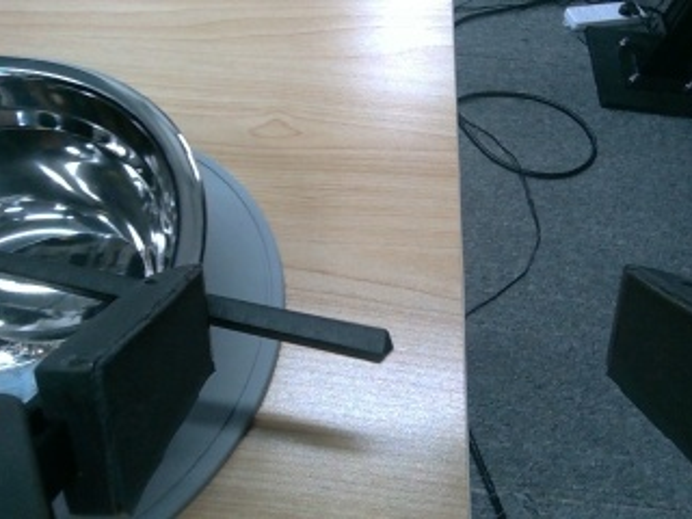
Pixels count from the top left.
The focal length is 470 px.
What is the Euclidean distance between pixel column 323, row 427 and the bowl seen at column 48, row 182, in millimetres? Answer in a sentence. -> A straight line from pixel column 323, row 427 to the bowl seen at column 48, row 182 would be 120 mm long.
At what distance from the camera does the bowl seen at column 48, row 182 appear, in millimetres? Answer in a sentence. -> The z-distance from the camera to the bowl seen at column 48, row 182 is 159 mm.
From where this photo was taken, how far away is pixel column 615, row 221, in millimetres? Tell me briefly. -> The depth at pixel column 615, row 221 is 955 mm.
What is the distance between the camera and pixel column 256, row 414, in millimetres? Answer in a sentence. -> Relative to the camera, pixel column 256, row 414 sits at a depth of 143 mm.
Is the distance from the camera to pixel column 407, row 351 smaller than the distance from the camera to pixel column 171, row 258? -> No.
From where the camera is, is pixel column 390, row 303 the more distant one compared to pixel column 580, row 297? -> No.
